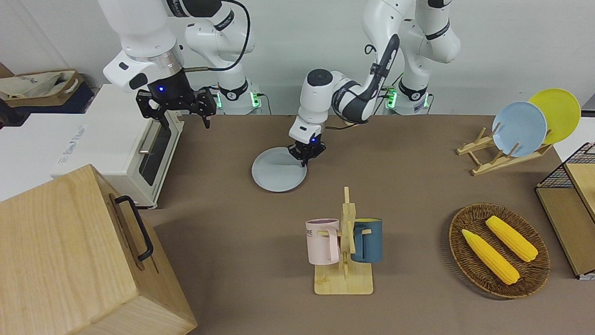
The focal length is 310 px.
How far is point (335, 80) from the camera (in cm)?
87.7
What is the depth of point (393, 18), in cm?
82.0
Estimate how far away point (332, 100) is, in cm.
90.7
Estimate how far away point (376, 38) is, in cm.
83.3
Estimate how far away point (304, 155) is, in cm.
104.1
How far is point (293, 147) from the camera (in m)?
1.011
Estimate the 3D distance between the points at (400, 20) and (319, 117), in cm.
33.6
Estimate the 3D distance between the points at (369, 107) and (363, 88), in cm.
5.6
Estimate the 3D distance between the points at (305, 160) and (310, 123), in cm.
19.9
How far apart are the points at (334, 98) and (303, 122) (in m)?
0.111
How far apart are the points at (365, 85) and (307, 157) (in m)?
0.321
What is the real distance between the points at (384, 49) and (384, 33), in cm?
3.9
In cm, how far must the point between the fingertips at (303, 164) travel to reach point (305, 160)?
3.1
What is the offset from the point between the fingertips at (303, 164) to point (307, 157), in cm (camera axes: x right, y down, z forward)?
1.7, -2.5, -4.3
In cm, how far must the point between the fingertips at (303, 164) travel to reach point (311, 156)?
5.5
